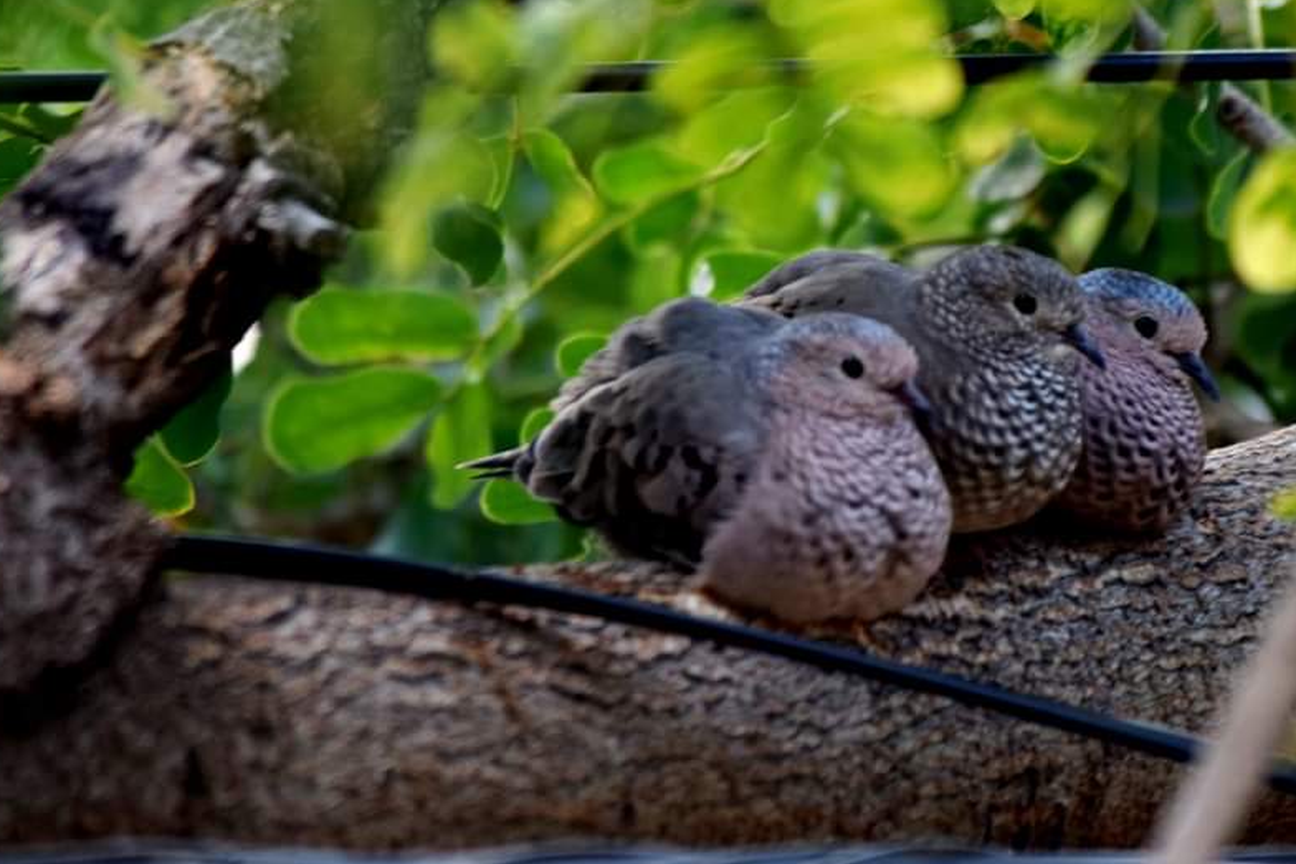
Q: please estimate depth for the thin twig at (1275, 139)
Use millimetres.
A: I'd say 981 mm.
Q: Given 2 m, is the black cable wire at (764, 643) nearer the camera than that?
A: yes
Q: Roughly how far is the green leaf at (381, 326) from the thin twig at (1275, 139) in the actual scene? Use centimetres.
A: Around 25.9 cm.
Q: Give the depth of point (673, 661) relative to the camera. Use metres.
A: It's roughly 0.776 m from the lens.
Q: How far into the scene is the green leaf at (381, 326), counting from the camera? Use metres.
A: Roughly 0.899 m from the viewpoint.
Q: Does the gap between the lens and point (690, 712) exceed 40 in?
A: no
